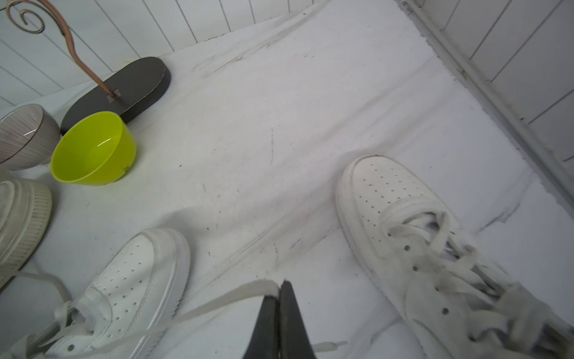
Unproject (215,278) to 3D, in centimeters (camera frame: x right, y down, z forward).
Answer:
(-8.4, 10.7, 23.0)

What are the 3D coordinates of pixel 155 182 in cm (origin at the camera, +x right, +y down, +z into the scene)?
(-20.1, 0.4, 29.7)

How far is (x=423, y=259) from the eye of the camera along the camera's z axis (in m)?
0.140

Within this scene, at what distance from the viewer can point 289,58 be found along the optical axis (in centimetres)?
36.9

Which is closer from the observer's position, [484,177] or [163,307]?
[163,307]

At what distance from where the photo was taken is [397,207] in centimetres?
17.1

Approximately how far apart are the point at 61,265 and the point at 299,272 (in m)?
0.325

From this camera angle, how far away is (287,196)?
0.851 ft

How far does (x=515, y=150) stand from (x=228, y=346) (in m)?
0.378

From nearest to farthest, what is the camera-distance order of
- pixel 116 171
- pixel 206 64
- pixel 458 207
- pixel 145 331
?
pixel 145 331, pixel 458 207, pixel 116 171, pixel 206 64

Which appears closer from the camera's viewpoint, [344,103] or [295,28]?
[344,103]

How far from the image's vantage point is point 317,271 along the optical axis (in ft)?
0.720

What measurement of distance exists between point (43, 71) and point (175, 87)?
30.2 cm

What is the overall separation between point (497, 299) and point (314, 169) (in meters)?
0.188

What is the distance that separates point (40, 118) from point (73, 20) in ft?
0.589

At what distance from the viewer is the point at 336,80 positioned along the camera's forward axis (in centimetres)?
33.0

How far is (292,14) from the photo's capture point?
427 mm

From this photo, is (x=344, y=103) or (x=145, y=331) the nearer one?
(x=145, y=331)

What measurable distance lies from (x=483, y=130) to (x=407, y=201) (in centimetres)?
18.3

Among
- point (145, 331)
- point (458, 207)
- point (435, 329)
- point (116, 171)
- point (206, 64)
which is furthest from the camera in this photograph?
point (206, 64)

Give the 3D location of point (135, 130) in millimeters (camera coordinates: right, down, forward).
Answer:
(-271, -81, 350)

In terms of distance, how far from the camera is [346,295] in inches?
8.13

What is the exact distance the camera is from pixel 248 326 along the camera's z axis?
0.677 feet
